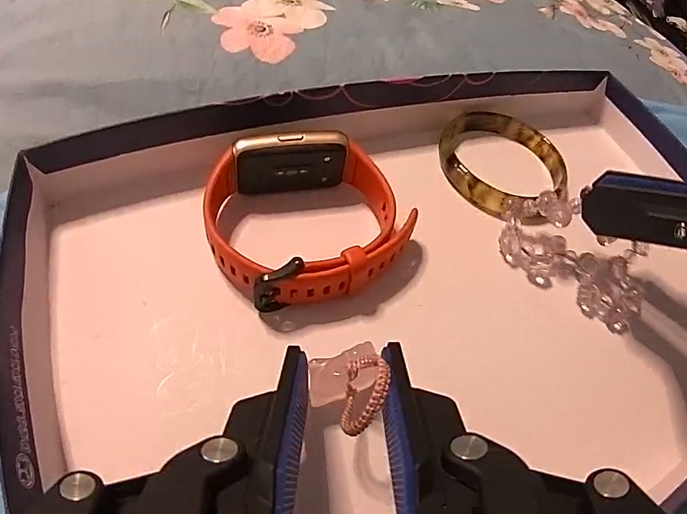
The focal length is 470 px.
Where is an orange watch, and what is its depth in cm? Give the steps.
Pixel: (286, 161)
Opposite edges: (233, 145), (361, 288)
Size in pixels = sqrt((361 - 233)^2 + (288 - 145)^2) = 192 px
Actual size: about 6.6 cm
Distance from the camera = focal length * actual size / size in pixels = 470 * 6.6 / 192 = 16.2 cm
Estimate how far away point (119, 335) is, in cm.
13.7
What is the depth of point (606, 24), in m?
0.619
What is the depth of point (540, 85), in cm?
22.0
